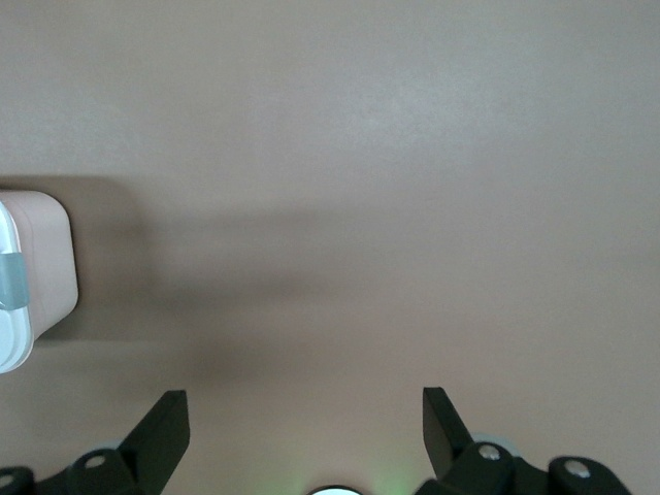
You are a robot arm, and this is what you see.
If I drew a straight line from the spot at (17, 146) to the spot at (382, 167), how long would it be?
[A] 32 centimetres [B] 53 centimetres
B
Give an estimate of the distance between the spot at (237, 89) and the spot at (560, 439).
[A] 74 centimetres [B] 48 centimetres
A
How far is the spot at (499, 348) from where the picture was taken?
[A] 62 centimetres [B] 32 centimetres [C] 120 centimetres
A
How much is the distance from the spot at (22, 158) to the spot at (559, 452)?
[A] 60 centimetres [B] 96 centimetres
B
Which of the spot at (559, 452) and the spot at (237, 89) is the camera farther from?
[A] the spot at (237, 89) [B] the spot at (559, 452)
B
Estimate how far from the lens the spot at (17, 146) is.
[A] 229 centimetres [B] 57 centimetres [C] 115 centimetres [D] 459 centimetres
B
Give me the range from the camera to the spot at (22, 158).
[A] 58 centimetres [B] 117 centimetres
A
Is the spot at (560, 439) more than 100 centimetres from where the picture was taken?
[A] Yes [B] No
B
